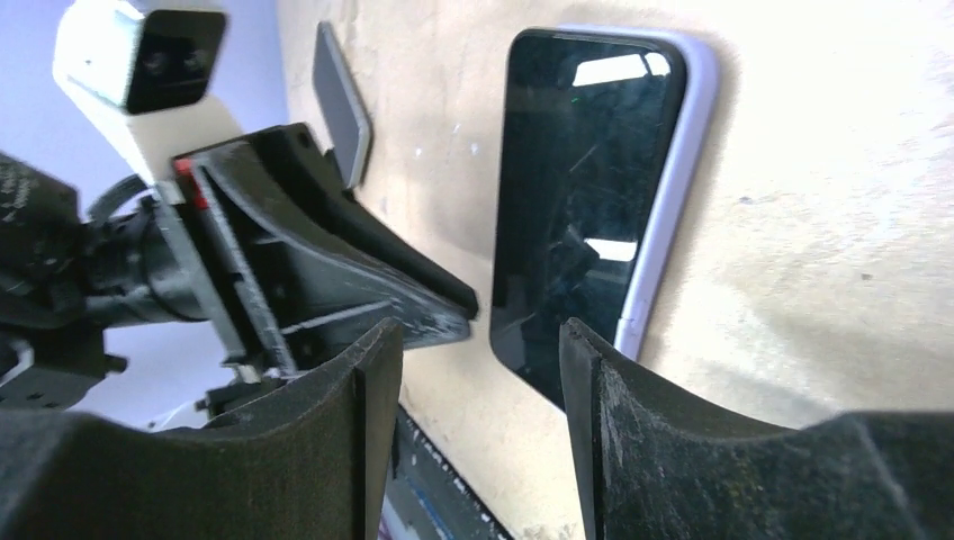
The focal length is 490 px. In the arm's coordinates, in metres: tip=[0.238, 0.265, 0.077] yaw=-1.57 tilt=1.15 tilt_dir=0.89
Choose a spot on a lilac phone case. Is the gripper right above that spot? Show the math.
Lilac phone case: pixel (675, 191)
Where the gripper would land: (605, 300)
Offset right in the picture: about 0.021 m
Offset up in the picture: about 0.040 m
Picture right, in the arm's axes = (cos(yaw), sin(yaw)) = (cos(-1.57), sin(-1.57)) = (0.001, -1.000)
Picture up, in the arm's axes = (-sin(yaw), cos(yaw)) = (1.000, 0.001)
Move = offset right * picture right + offset up * picture up = 0.021 * (0.001, -1.000) + 0.040 * (1.000, 0.001) = (0.040, -0.021) m
New position = tip + move = (0.238, 0.265) + (0.040, -0.021) = (0.278, 0.244) m
Distance to move = sqrt(0.040^2 + (-0.021)^2) = 0.045 m
Lined up (within 0.02 m)? 0.045 >= 0.02, so no
